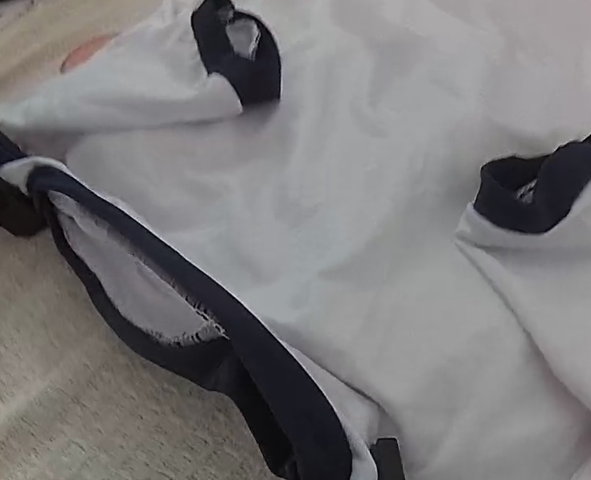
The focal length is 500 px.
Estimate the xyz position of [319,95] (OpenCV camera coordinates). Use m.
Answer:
(0.010, -0.068, 0.226)

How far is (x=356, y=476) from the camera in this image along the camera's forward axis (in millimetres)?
96

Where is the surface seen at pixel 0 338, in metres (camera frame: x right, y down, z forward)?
(-0.120, 0.034, 0.172)

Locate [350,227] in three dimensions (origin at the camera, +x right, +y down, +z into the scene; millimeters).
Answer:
(19, -5, 172)

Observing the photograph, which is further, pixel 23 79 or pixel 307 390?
pixel 23 79

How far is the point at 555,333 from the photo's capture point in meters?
0.13

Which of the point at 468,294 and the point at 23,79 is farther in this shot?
the point at 23,79

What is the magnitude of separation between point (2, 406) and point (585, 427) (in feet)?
0.66

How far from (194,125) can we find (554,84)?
18.7 centimetres

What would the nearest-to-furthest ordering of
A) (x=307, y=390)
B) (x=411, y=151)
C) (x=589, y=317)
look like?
(x=307, y=390) → (x=589, y=317) → (x=411, y=151)

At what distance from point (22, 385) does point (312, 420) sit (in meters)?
0.12

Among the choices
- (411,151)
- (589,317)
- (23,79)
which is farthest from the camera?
(23,79)

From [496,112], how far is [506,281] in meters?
0.11

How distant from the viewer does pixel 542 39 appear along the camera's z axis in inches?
10.63

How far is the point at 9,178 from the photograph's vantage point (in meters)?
0.16

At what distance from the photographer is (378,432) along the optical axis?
130mm

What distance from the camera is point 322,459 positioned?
9.3 centimetres

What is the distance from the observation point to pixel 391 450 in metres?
0.10

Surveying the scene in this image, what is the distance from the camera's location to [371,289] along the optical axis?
155mm

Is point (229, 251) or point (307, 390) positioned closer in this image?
point (307, 390)

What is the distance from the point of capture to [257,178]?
199 millimetres

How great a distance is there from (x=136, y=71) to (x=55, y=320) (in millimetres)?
130

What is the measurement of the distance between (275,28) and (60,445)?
24.0 centimetres
